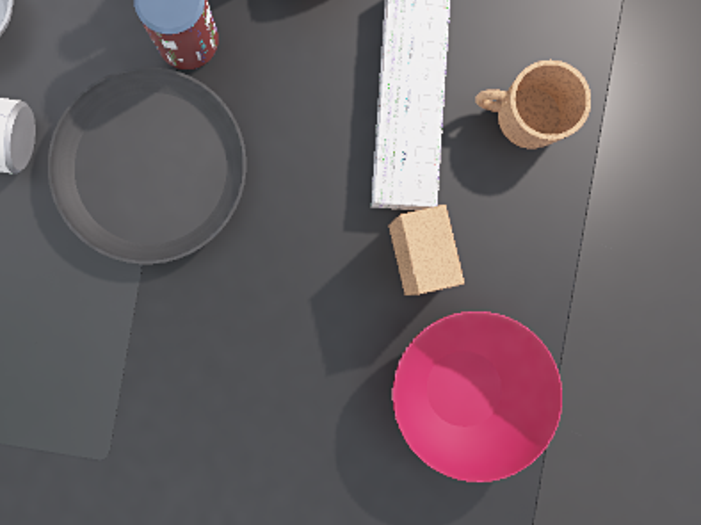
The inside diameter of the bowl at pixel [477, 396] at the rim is 162 mm.
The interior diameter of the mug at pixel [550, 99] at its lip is 70 mm.
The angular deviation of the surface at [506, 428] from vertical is 49°.
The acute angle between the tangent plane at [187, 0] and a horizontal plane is 0°.
